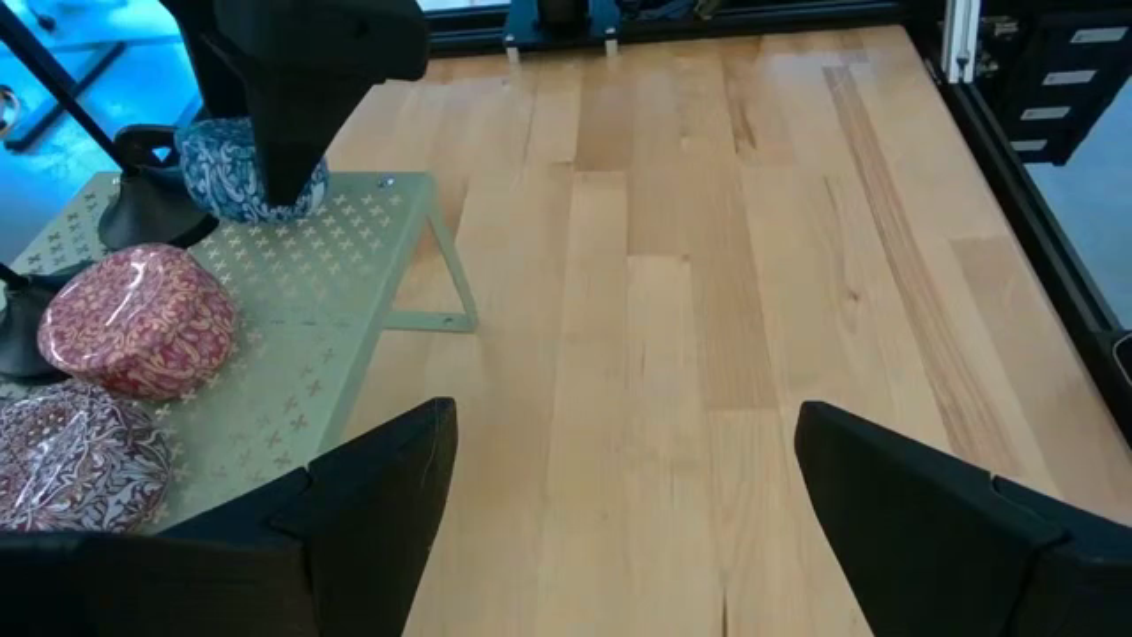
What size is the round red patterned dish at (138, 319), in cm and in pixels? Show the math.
Physical size ≈ 6.7 cm
Edge pixels: (83, 271), (197, 384)
Apparent size = √((197 − 83)² + (384 − 271)²) = 161 px
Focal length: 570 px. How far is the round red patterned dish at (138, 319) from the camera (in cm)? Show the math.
Distance = focal length × physical size ÷ apparent size = 570 × 6.7 ÷ 161 = 23.7 cm
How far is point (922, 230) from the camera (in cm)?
43.0
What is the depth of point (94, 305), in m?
0.225
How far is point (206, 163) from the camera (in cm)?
25.1
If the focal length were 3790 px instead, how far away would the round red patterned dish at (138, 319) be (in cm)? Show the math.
Distance = focal length × physical size ÷ apparent size = 3790 × 6.7 ÷ 161 = 157.7 cm
